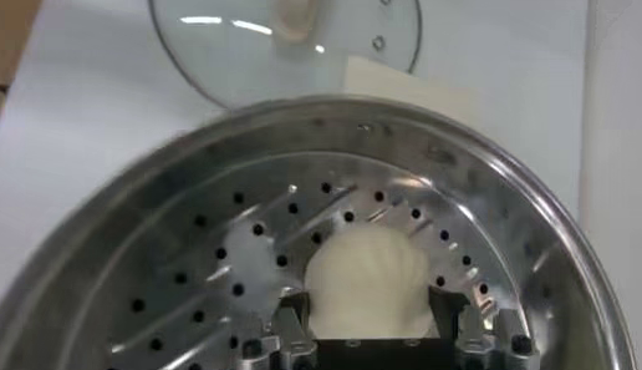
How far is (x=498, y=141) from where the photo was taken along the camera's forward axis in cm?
45.4

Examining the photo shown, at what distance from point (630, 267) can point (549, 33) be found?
0.981 ft

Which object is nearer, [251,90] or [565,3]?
[251,90]

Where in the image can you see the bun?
[367,284]

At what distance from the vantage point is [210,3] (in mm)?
431

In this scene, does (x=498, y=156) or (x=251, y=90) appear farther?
(x=251, y=90)

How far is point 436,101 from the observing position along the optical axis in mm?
227

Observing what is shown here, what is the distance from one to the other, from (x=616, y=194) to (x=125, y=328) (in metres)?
0.491

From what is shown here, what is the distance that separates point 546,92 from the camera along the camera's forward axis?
483 millimetres

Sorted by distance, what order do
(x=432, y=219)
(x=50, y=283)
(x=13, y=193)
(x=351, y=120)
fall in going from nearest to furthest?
(x=50, y=283) < (x=351, y=120) < (x=432, y=219) < (x=13, y=193)

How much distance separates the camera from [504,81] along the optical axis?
18.65 inches

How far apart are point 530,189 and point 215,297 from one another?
182 millimetres

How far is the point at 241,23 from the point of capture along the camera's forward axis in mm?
429

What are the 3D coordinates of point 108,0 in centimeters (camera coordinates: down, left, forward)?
(-17.5, 20.2, 41.6)

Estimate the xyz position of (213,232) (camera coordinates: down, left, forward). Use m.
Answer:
(0.027, 0.061, 0.239)

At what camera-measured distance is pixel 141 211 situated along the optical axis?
201 millimetres

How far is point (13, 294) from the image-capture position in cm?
15.2

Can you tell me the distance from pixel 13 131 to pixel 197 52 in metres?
0.172
